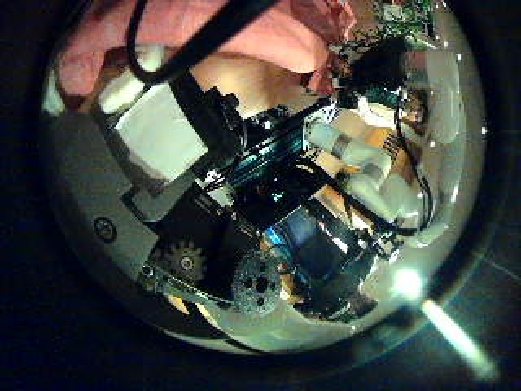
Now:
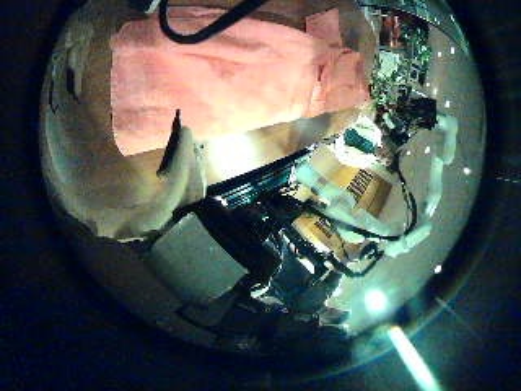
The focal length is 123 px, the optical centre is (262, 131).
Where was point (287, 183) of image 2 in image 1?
[302, 149]
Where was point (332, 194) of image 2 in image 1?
[359, 157]
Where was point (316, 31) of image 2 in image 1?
out of view
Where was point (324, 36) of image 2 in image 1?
out of view
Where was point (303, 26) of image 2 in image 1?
out of view
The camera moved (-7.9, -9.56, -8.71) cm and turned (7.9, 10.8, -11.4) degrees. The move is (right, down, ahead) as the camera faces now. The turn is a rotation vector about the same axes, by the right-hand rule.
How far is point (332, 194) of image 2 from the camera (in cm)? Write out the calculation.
Same point in image 1: (359, 157)
Lens distortion: too large to triangulate
Estimated depth: about 44.0 cm
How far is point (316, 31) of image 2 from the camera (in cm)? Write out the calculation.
Same point in image 1: out of view, so can't triangulate
Estimated depth: about 21.5 cm
